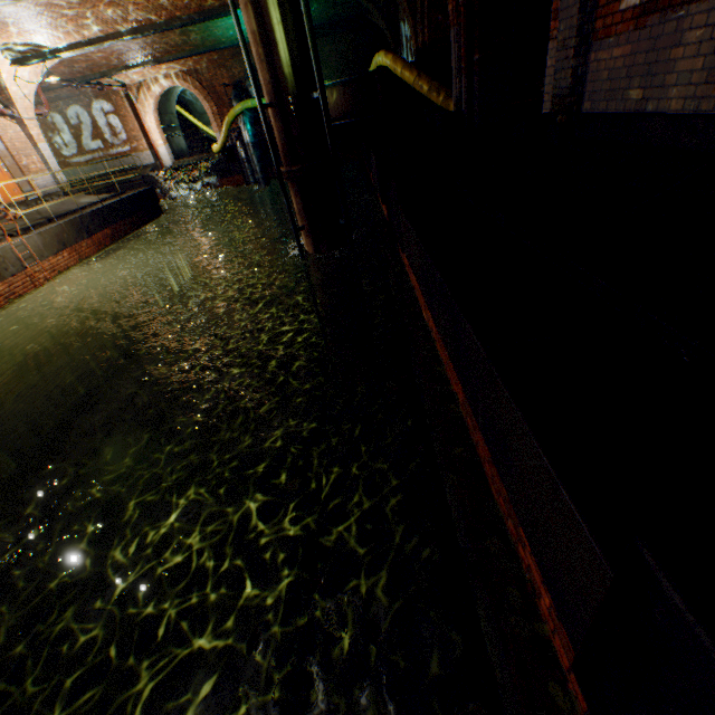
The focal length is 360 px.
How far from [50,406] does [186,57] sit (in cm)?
1547

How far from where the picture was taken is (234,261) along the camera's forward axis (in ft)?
70.9

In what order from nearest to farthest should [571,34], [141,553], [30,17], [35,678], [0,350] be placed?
1. [571,34]
2. [35,678]
3. [141,553]
4. [0,350]
5. [30,17]

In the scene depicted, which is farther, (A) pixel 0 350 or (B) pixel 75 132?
(B) pixel 75 132

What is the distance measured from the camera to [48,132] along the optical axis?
818 inches

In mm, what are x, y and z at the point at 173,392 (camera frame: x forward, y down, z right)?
(11484, 1130, -5904)

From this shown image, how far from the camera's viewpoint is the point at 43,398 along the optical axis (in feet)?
31.3

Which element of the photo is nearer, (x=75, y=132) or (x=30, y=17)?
(x=30, y=17)

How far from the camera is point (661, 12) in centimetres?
311

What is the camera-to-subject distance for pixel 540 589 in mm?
1950

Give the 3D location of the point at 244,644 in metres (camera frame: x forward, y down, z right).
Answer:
(5.73, 4.59, -1.82)

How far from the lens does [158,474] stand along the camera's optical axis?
8852 millimetres

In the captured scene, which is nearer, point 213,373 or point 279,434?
point 279,434

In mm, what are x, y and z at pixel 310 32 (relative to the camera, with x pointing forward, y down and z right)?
(5652, -5131, -751)

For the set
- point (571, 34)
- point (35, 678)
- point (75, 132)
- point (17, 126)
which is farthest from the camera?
point (75, 132)

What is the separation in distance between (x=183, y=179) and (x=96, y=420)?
54.2ft

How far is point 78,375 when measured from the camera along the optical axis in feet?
35.3

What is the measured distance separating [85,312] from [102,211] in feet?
13.3

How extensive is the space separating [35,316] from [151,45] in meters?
12.2

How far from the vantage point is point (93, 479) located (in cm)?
883

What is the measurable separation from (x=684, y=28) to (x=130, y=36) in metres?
14.8

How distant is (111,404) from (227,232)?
14.5 m

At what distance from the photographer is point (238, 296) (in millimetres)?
17469
